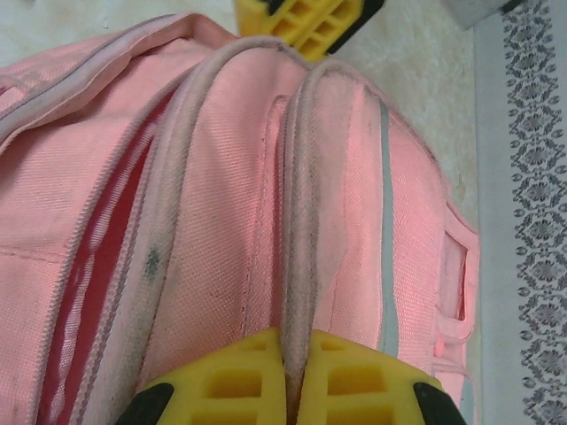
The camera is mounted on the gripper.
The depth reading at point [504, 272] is 51.8cm.
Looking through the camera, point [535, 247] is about 49.9cm away.
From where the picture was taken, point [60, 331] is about 12.3cm away.
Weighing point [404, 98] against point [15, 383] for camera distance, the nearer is point [15, 383].
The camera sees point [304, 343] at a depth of 7.6cm.
